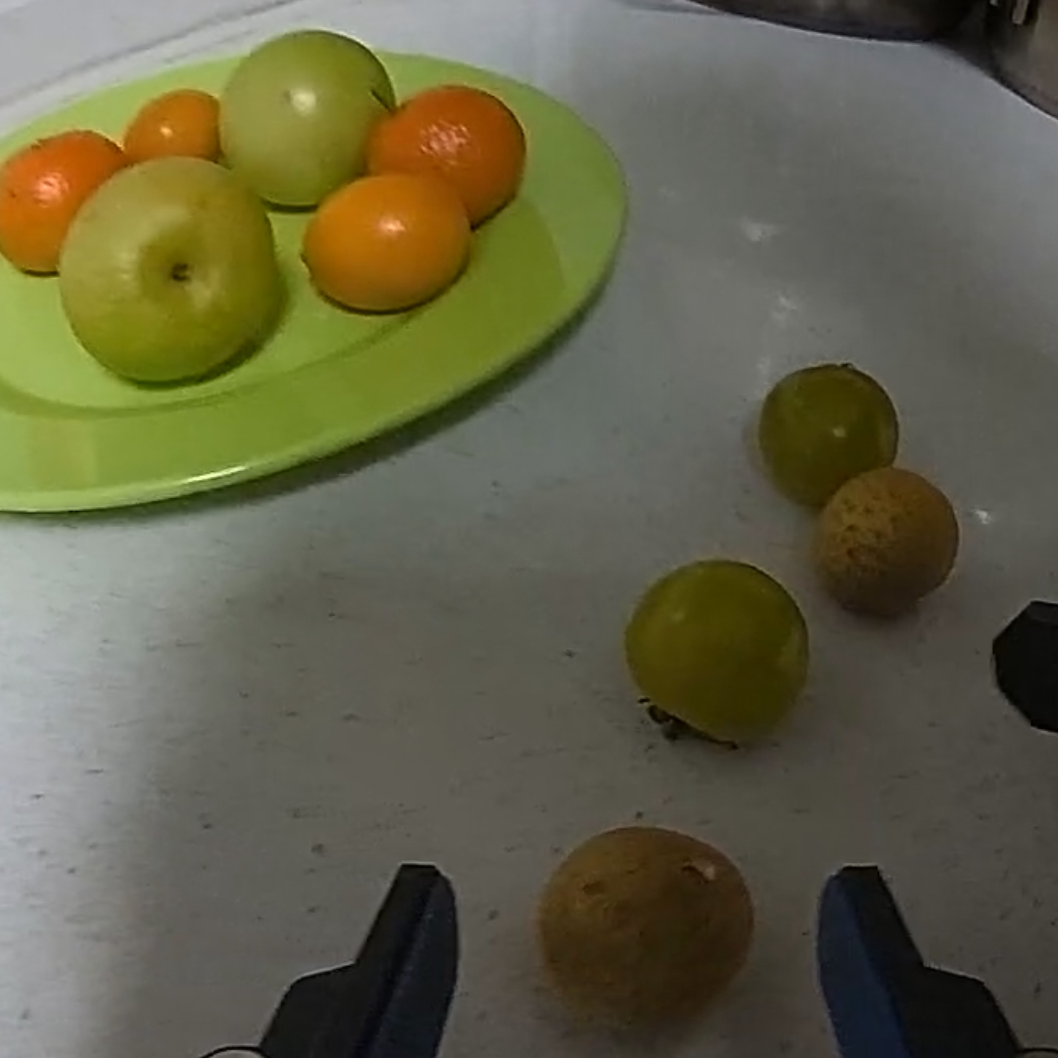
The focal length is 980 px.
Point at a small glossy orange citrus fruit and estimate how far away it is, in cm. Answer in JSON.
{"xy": [386, 244], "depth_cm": 19.9}
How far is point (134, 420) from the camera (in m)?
0.179
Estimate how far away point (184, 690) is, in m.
0.158
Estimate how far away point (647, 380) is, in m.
0.219
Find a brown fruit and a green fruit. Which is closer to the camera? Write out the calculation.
Brown fruit: pixel (891, 525), depth ≈ 16.9 cm
Green fruit: pixel (714, 640), depth ≈ 14.9 cm
Compare the depths: 14.9 < 16.9
Answer: green fruit
